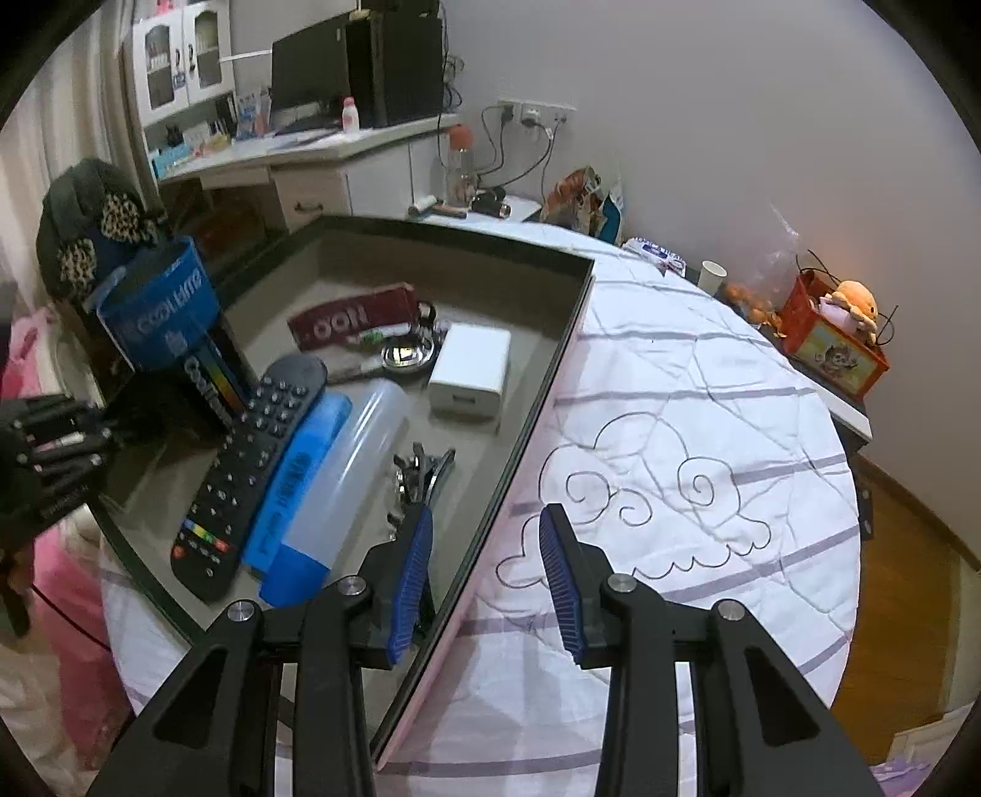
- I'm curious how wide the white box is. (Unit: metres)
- 0.041 metres
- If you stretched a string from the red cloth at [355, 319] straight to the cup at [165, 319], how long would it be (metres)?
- 0.122 metres
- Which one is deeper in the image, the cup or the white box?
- the white box
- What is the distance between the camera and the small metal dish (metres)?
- 0.224 metres
